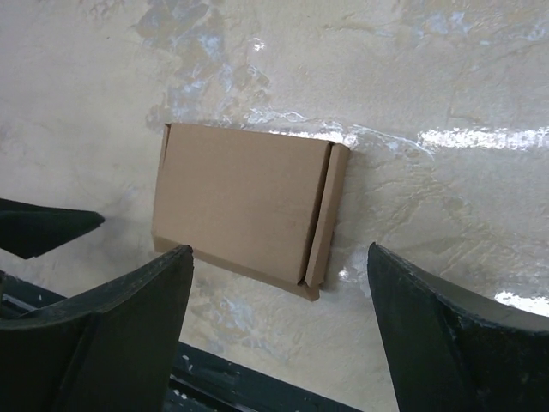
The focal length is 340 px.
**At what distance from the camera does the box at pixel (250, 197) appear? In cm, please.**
20.6 centimeters

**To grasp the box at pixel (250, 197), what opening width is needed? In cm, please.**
8.9 centimeters

